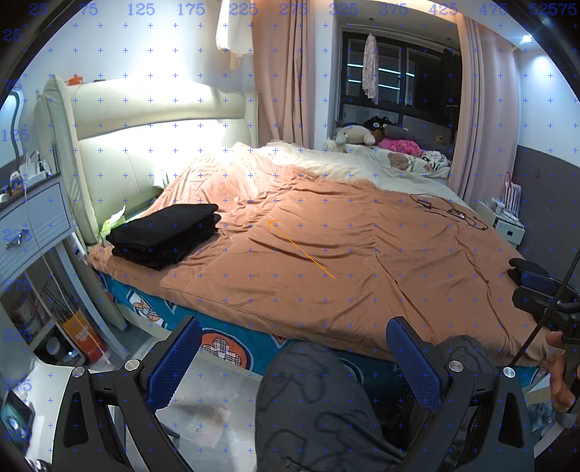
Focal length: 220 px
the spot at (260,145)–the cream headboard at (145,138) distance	3.9 feet
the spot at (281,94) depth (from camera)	5.0 feet
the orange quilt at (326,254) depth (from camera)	1.9 feet
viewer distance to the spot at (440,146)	5.3 feet
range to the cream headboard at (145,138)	2.4 feet
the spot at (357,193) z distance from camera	3.3 feet
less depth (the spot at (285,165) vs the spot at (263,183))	the spot at (263,183)
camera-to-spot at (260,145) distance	5.9 feet
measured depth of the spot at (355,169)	4.0 feet
